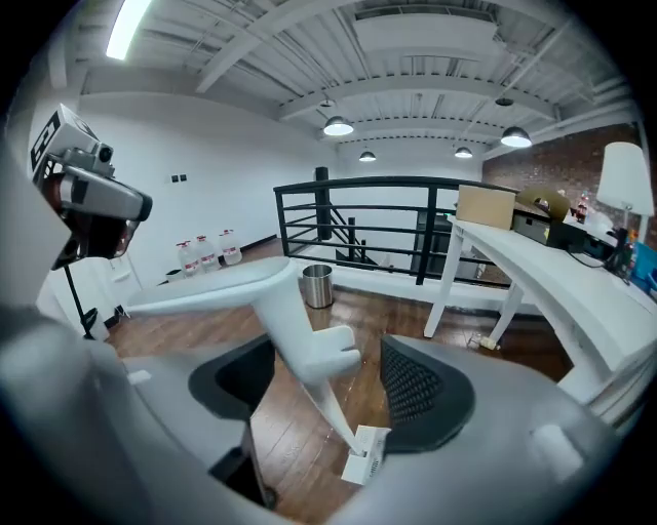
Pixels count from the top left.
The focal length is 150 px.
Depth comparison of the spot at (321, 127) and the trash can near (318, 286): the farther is the spot at (321, 127).
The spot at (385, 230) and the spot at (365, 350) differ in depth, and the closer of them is the spot at (365, 350).
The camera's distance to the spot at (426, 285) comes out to 121 cm.
